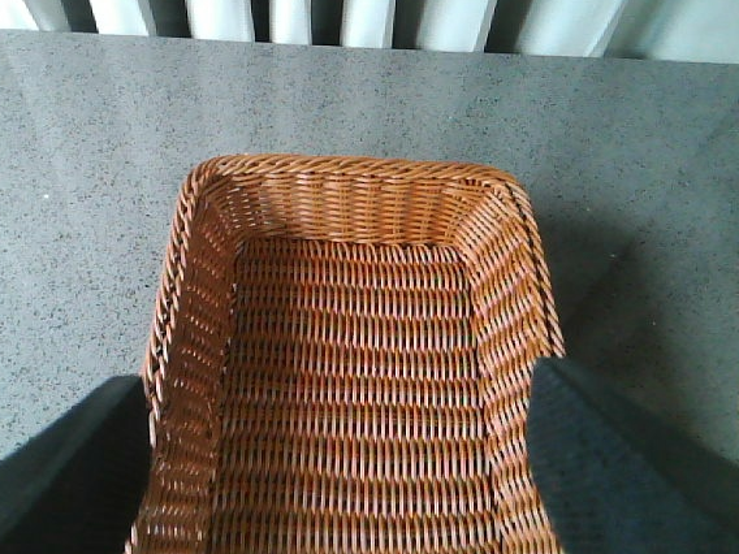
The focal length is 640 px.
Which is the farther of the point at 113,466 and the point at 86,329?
the point at 86,329

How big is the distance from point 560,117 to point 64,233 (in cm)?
44.8

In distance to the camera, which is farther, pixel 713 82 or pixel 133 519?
pixel 713 82

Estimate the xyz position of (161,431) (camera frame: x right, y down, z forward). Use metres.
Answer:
(-0.111, 0.082, 0.345)

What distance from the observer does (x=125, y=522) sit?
9.4cm

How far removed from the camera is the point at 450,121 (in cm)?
58.7

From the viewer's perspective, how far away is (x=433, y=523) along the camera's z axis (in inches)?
15.03

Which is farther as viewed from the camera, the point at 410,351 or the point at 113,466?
the point at 410,351

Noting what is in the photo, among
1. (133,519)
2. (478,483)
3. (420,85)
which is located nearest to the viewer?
(133,519)

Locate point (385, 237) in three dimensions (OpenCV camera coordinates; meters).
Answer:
(0.012, -0.030, 0.484)

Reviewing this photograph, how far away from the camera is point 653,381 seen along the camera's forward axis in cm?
46.4

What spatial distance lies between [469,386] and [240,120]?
0.307 meters

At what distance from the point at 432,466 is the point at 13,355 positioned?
283mm

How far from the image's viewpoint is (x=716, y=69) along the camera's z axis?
66.4 cm

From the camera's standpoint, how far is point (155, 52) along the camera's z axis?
596 millimetres

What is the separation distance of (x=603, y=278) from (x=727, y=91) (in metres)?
0.293

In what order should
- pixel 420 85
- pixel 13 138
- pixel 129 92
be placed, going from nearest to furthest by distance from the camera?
1. pixel 13 138
2. pixel 129 92
3. pixel 420 85

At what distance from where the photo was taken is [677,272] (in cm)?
51.8

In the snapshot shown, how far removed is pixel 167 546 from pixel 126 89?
1.315 feet

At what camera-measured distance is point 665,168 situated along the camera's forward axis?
581 millimetres

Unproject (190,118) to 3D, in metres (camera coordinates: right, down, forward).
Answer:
(-0.158, -0.139, 0.554)

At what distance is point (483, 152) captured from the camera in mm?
572

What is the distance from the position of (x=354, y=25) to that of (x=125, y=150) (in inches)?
9.85
